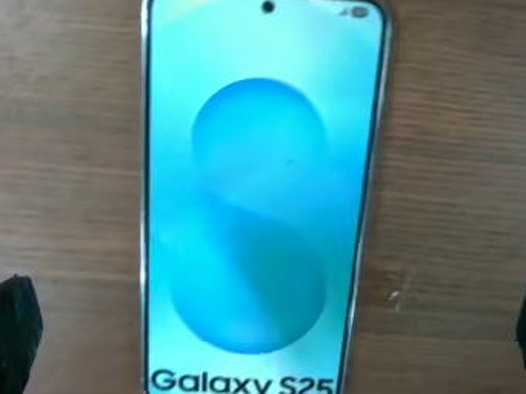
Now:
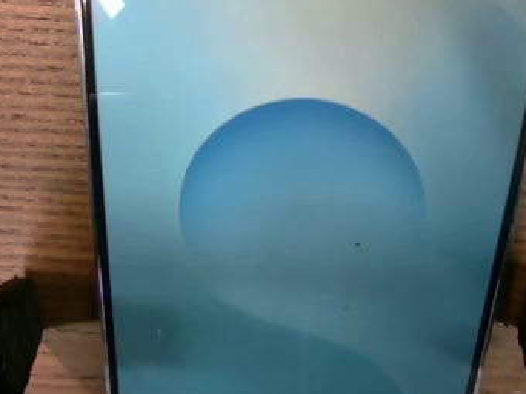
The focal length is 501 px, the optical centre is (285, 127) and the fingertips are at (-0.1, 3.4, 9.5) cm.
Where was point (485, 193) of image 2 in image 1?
[355, 133]
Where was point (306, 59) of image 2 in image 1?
[261, 57]
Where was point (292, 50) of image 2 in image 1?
[254, 53]
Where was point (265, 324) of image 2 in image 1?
[238, 210]
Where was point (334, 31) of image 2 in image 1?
[275, 44]
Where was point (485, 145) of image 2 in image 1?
[353, 106]
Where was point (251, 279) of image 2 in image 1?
[230, 181]
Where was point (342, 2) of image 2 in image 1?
[279, 30]
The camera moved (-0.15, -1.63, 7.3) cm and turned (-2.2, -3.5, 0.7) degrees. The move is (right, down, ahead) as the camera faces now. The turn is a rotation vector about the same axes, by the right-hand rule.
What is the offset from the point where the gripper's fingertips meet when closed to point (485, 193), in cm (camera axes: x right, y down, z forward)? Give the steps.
Match in image 1: (355, 133)
Lens distortion: small
Corrected for the turn = (355, 133) rotated by (2.2, 3.5, -0.7) degrees = (386, 113)
Parallax in x = 386 - 485 = -99 px
Pixels from centre = 386 - 285 = 101 px
Depth = (focal length * move right - pixels from centre * move ahead) / parallax = (501 * (-0.15) - 101 * 7.3) / (-99) = (-75.15 - 737.3) / (-99) = -812.45 / (-99) = 8.2 cm
Right of the camera = (x - centre x) * depth / focal length = (485 - 285) * 8.2 / 501 = 3.3 cm
Down from the camera = (y - centre y) * depth / focal length = (193 - 127) * 8.2 / 501 = 1.1 cm
Offset = (right, down, depth) - fingertips = (3.3, 1.1, 8.2) - (-0.1, 3.4, 9.5) = (3.4, -2.3, -1.3) cm
Would closing now pinch that exact spot? no
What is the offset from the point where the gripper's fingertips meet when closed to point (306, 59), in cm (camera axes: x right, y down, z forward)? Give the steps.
Match in image 1: (261, 57)
Lens distortion: small
Corrected for the turn = (261, 57) rotated by (2.2, 3.5, -0.7) degrees = (291, 37)
Parallax in y = 37 - 59 = -22 px
Pixels from centre = 37 - 127 = -90 px
Depth = (focal length * move down - pixels from centre * move ahead) / parallax = (501 * (-1.63) - (-90) * 7.3) / (-22) = (-816.63 - (-657)) / (-22) = -159.63 / (-22) = 7.3 cm
Right of the camera = (x - centre x) * depth / focal length = (306 - 285) * 7.3 / 501 = 0.3 cm
Down from the camera = (y - centre y) * depth / focal length = (59 - 127) * 7.3 / 501 = -1.0 cm
Offset = (right, down, depth) - fingertips = (0.3, -1.0, 7.3) - (-0.1, 3.4, 9.5) = (0.4, -4.4, -2.2) cm
Would closing now pinch that exact spot? no
